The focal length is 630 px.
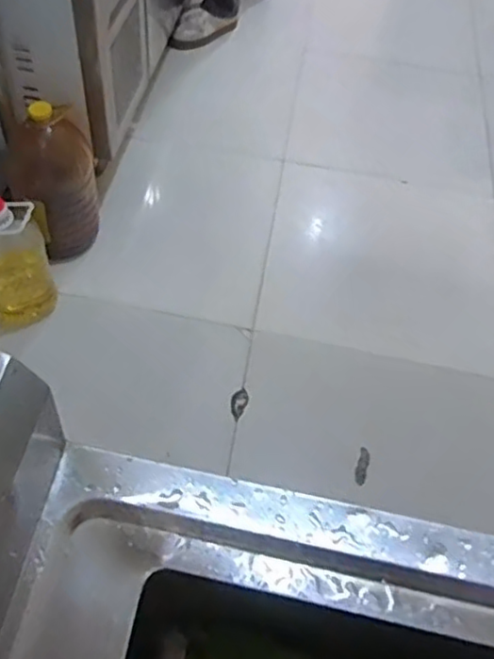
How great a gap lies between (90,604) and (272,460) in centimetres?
89.3

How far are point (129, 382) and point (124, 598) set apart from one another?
93.2 centimetres

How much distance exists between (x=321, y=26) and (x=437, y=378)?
144.5 cm

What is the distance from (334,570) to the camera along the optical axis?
1.604ft

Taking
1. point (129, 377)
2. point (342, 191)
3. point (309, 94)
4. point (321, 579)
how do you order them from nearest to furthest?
point (321, 579) < point (129, 377) < point (342, 191) < point (309, 94)

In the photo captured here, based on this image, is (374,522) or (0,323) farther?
(0,323)

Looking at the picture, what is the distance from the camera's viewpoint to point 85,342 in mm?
1382

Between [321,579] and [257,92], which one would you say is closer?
[321,579]

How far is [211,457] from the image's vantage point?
1332 millimetres

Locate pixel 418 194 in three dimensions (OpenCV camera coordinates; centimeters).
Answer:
(49.3, -39.8, 187.9)

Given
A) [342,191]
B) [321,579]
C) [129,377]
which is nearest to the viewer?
[321,579]

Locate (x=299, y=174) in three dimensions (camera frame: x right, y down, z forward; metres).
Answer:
(0.153, -0.465, 1.885)

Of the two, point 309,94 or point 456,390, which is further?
point 309,94

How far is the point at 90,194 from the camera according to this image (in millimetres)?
1425

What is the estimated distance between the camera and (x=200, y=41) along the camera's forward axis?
6.770 feet

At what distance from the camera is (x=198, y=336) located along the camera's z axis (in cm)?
144.9

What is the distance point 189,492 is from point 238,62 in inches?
76.09

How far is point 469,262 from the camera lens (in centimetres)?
193.5

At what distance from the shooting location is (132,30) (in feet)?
4.79

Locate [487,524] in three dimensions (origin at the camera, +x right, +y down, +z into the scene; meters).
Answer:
(0.449, 0.362, 1.311)

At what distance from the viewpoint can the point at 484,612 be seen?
486 millimetres

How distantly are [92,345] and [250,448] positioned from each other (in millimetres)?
403

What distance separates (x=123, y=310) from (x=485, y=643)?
108.4 cm
